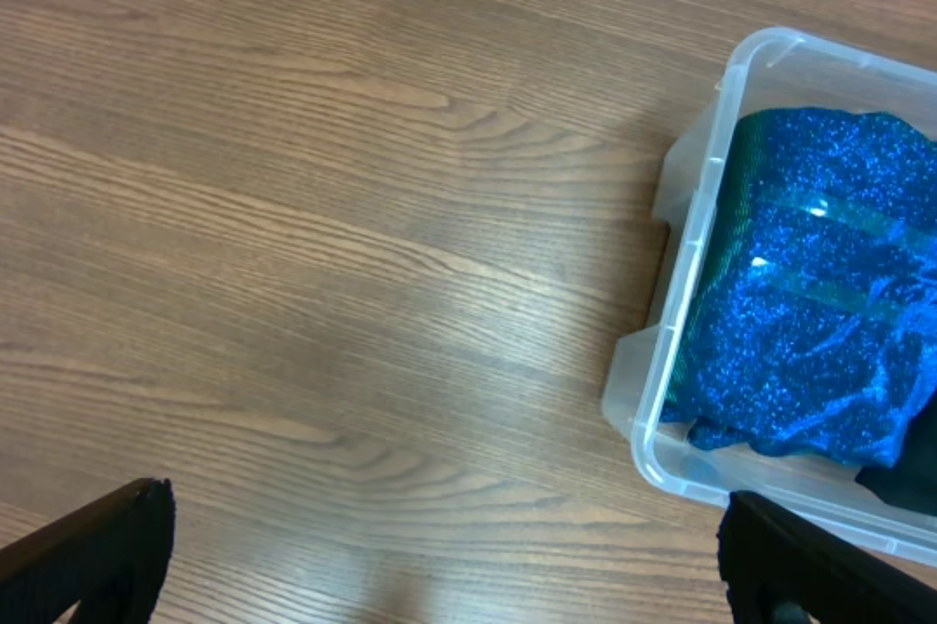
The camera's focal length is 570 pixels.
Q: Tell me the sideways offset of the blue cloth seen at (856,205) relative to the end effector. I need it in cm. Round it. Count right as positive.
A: 24
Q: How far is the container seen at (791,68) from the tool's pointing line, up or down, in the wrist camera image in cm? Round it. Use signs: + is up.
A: 6
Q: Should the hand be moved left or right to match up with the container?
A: right
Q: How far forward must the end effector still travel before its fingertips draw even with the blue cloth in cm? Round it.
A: 25
